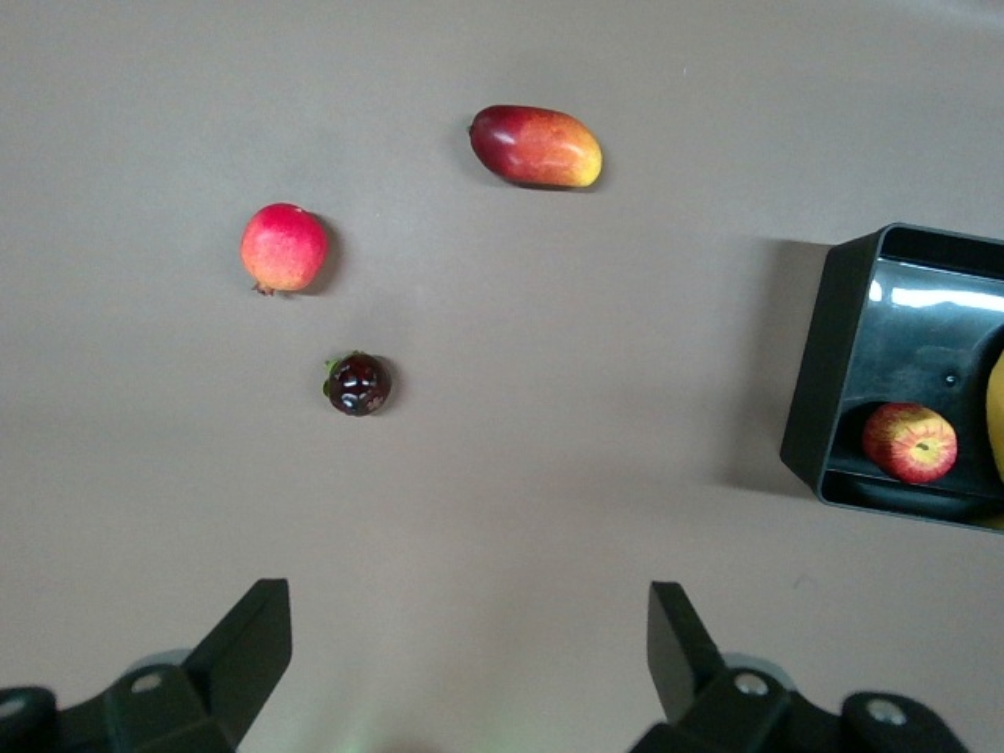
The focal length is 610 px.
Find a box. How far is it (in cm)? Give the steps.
Location: (816, 392)
Edge pixels: (887, 512), (936, 229)
Apparent span = √((936 - 887)² + (512 - 229)²) = 287 px
Physical span ≈ 27.0 cm
Distance from the camera = focal length · physical span / apparent span = 610 · 27.0 / 287 = 57.4 cm
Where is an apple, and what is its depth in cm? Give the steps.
Location: (910, 443)
Edge pixels: (892, 476), (928, 410)
Apparent span = √((928 - 892)² + (476 - 410)²) = 75 px
Physical span ≈ 6.9 cm
Distance from the camera = focal length · physical span / apparent span = 610 · 6.9 / 75 = 56.1 cm
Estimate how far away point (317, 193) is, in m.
0.590
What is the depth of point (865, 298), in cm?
49.6
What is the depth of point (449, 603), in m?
0.652
